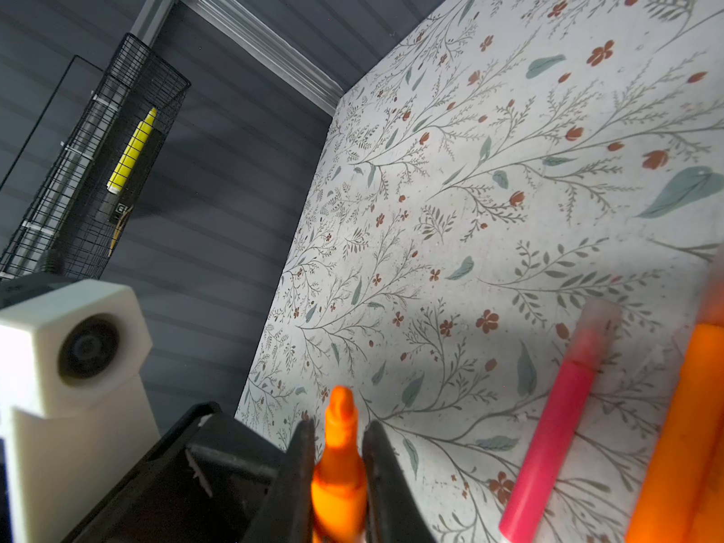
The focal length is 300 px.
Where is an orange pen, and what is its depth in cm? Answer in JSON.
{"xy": [663, 513], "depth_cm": 12.1}
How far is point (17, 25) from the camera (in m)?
0.47
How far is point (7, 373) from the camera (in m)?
0.08
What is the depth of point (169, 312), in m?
0.56
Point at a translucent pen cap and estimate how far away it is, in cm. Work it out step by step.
Pixel: (597, 325)
Opposite edges: (581, 365), (606, 301)
Apparent span = √((606 − 581)² + (365 − 301)²) = 69 px
True span ≈ 3.5 cm
Depth = focal length × true span / apparent span = 300 × 3.5 / 69 = 15.2 cm
